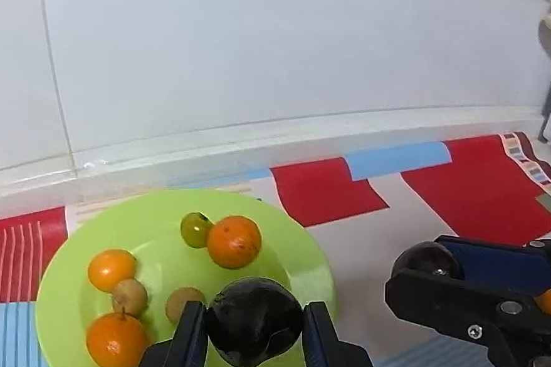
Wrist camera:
gripper aperture needed for the dark round fruit at x=253, y=319? Answer in cm.
2.8 centimeters
Can you see whether the green fruit at x=194, y=226 or the dark round fruit at x=253, y=319 is farther from the camera?
The green fruit
Compute the depth of the green plate in camera coordinates. Answer in cm.
31.6 centimeters
